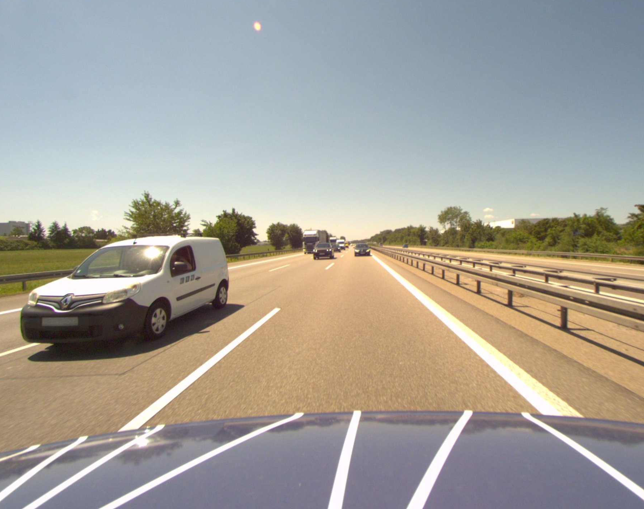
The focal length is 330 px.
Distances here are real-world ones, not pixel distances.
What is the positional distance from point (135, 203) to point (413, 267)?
967 inches

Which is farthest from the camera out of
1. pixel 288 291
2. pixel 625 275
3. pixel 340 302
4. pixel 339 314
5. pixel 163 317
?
pixel 625 275

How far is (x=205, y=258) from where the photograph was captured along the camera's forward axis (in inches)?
310

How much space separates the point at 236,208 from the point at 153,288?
4850 centimetres

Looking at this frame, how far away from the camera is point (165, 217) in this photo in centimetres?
3336

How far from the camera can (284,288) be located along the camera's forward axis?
12.8 m

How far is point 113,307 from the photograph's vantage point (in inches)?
220

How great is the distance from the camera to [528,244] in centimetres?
4657

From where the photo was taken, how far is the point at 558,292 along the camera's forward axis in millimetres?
10036

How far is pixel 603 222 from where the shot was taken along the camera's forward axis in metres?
32.9

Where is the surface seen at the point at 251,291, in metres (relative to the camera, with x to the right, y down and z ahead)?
(-2.49, 1.34, 12.24)

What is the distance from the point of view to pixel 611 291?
6.27 meters

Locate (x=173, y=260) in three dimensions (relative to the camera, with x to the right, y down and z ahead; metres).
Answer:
(-2.82, 0.11, 6.67)

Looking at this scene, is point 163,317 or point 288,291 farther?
point 288,291

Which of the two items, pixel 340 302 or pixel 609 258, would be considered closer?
pixel 340 302

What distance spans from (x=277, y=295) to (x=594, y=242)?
37.0 meters

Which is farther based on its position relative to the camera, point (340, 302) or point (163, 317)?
point (340, 302)

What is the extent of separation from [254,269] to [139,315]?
17.5 m

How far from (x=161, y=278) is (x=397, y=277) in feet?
33.1

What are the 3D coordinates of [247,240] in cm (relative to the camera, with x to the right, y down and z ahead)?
(-1149, -230, 5316)

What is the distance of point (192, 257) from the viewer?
7457 millimetres

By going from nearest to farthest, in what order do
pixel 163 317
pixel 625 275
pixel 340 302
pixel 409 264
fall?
pixel 163 317, pixel 340 302, pixel 625 275, pixel 409 264

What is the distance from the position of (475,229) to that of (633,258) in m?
43.8
